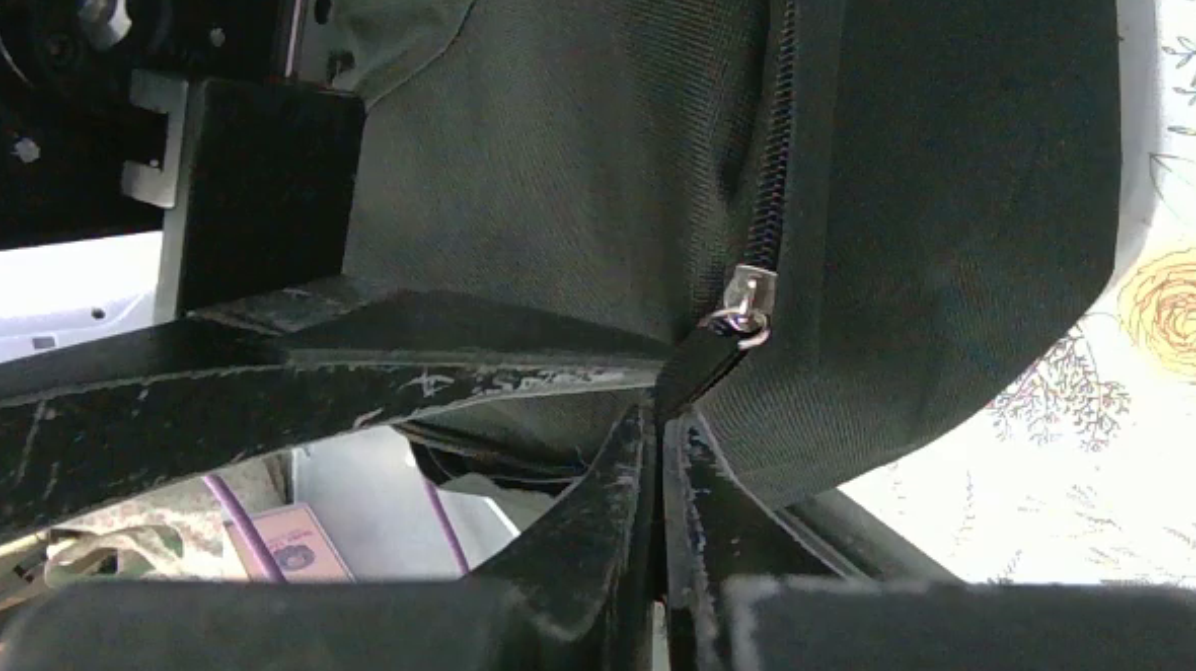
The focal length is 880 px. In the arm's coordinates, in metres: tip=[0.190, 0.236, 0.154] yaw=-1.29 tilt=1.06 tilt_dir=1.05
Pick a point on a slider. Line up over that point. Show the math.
Slider: pixel (744, 294)
Going straight down, the gripper lands at: (970, 337)
Error right in the picture ≈ 0.003 m
Error up in the picture ≈ 0.019 m
Picture right, in the arm's axes = (cos(yaw), sin(yaw)) = (cos(-1.29), sin(-1.29)) = (0.277, -0.961)
Picture up, in the arm's axes = (-sin(yaw), cos(yaw)) = (0.961, 0.277)
Move = error right × picture right + error up × picture up = 0.003 × (0.277, -0.961) + 0.019 × (0.961, 0.277) = (0.019, 0.002) m
Target = tip + move = (0.190, 0.236) + (0.019, 0.002) = (0.209, 0.238) m
Distance to move = √(0.019² + 0.002²) = 0.019 m
Already lined up (within 0.02 m)? 0.019 < 0.02, so yes
